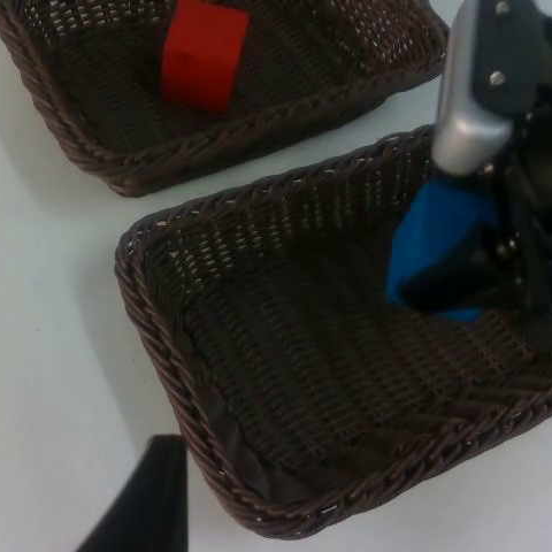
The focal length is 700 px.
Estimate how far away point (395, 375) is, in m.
0.432
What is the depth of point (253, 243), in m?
0.447
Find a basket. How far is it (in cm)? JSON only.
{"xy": [321, 397], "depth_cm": 42.0}
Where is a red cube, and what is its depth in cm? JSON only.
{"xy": [204, 45], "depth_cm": 47.0}
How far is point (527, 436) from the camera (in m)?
0.435
